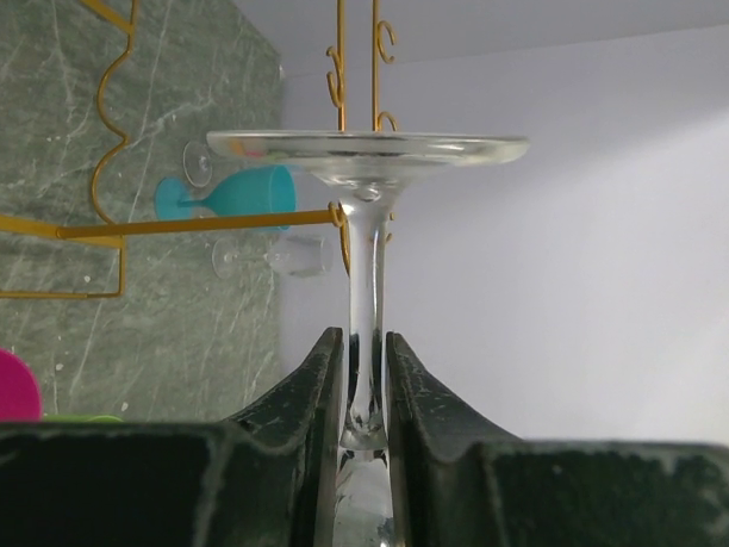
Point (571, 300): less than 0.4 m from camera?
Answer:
no
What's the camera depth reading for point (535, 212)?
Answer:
0.884 m
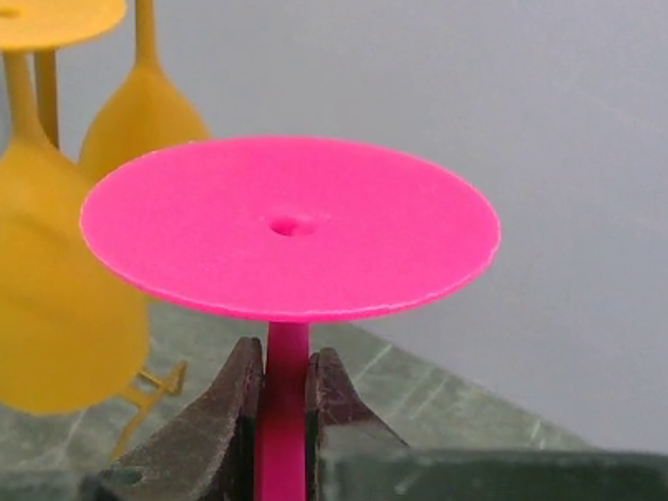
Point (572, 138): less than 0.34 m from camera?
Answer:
no
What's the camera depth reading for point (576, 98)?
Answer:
0.447 m
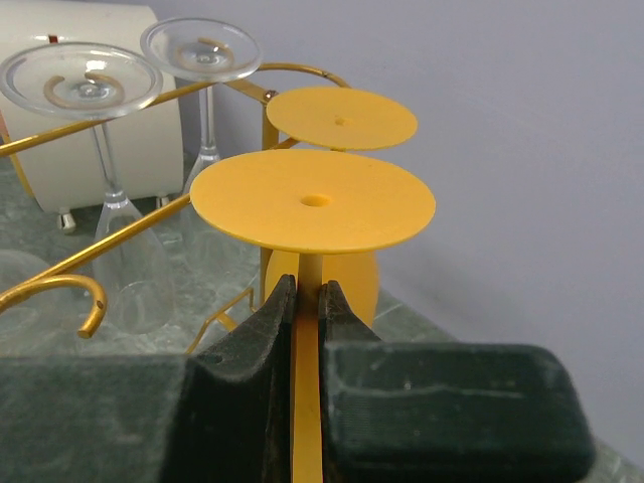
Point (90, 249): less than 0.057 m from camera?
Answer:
no
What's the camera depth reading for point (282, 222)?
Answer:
0.107 m
